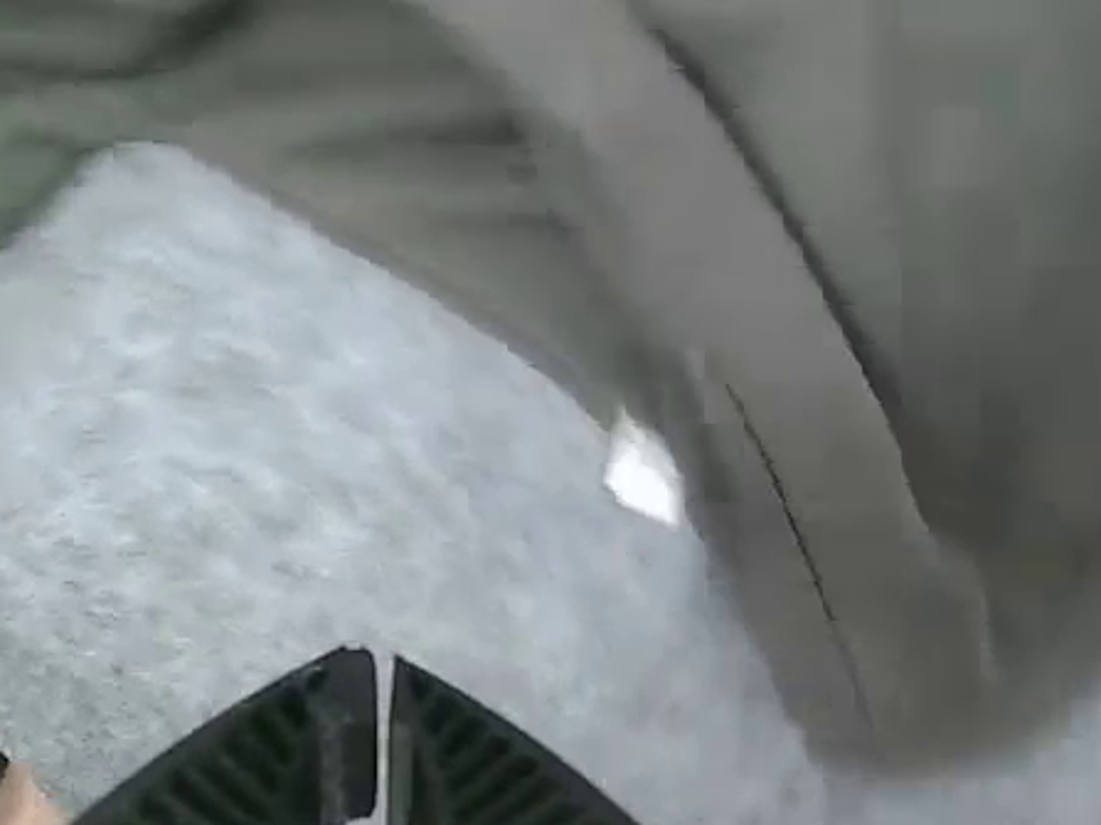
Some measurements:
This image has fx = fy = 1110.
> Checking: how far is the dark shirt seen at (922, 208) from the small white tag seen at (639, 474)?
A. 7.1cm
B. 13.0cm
A. 7.1cm
